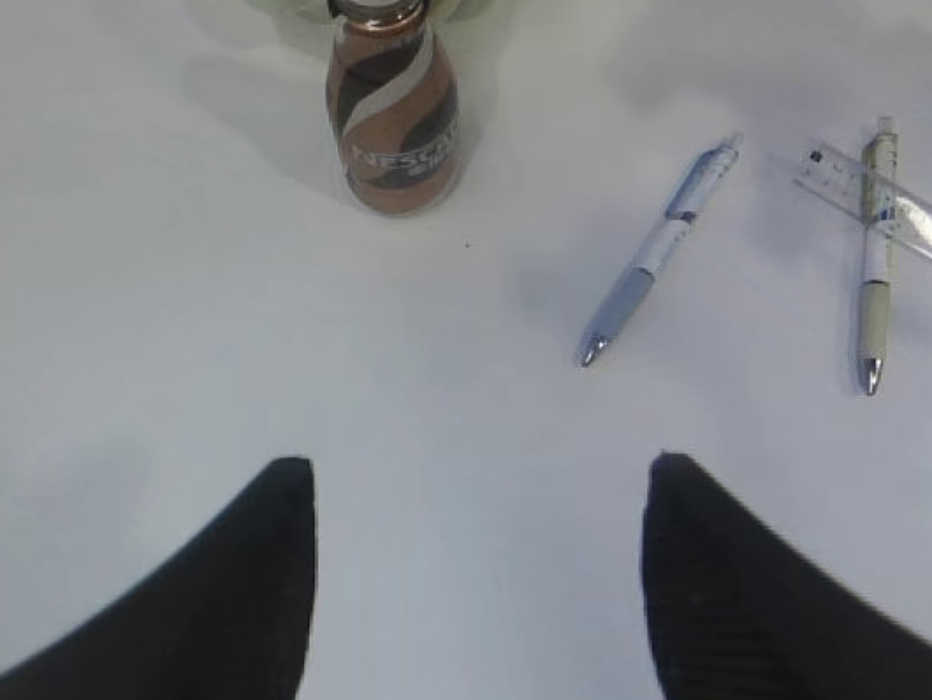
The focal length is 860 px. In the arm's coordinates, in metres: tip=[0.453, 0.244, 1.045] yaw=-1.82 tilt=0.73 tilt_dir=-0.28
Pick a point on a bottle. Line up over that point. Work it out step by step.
Bottle: at (389, 85)
Where the gripper would land: (456, 585)
Gap right in the picture ≈ -0.029 m
Gap up in the picture ≈ 0.177 m
Picture right, in the arm's axes = (cos(yaw), sin(yaw)) = (cos(-1.82), sin(-1.82)) = (-0.247, -0.969)
Picture up, in the arm's axes = (-sin(yaw), cos(yaw)) = (0.969, -0.247)
Move = gap right × picture right + gap up × picture up = -0.029 × (-0.247, -0.969) + 0.177 × (0.969, -0.247) = (0.179, -0.016) m
New position = tip + move = (0.453, 0.244) + (0.179, -0.016) = (0.632, 0.228) m
Distance to move = √(0.179² + (-0.016)²) = 0.180 m
Already lined up (within 0.02 m)? 0.180 ≥ 0.02, so no
